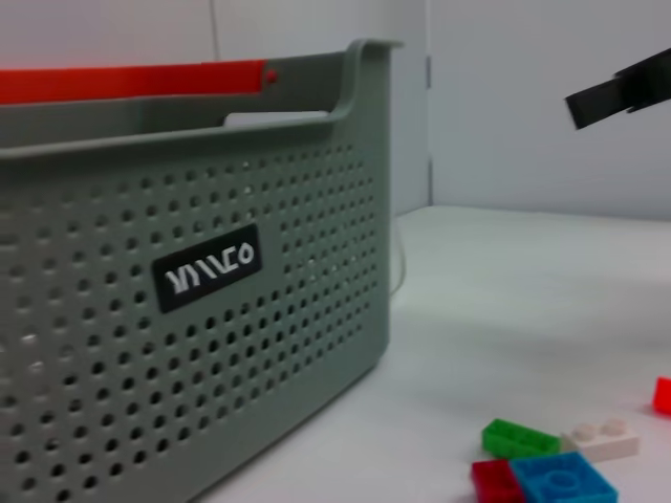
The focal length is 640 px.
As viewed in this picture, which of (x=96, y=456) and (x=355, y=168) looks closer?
(x=96, y=456)

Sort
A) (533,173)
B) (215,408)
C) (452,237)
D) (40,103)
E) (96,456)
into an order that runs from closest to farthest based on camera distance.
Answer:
(96,456)
(215,408)
(40,103)
(452,237)
(533,173)

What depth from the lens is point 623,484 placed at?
0.281 m

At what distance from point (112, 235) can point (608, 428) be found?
23.8cm

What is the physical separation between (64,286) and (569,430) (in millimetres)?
250

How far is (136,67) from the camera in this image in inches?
19.77

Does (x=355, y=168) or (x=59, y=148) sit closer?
(x=59, y=148)

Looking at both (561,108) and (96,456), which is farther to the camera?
(561,108)

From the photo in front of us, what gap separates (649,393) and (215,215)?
10.33 inches

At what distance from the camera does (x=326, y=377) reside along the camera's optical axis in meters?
0.341

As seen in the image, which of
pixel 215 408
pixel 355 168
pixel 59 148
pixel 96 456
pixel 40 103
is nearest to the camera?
pixel 59 148

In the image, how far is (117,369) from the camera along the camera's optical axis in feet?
0.768

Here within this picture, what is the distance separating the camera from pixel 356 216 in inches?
13.78

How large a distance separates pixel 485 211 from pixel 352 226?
56.0 centimetres

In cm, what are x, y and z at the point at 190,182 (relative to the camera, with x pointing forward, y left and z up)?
(24.9, 5.4, 2.9)

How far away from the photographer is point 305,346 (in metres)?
0.323

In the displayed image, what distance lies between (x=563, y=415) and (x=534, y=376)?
0.154ft

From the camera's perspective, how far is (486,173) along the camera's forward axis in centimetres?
87.9

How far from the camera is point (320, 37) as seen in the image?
692mm

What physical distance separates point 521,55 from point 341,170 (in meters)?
0.576

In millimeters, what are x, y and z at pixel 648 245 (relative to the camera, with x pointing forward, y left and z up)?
(655, -324, 11)

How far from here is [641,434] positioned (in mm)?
319

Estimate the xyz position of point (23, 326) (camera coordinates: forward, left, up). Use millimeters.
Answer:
(206, 98, -22)
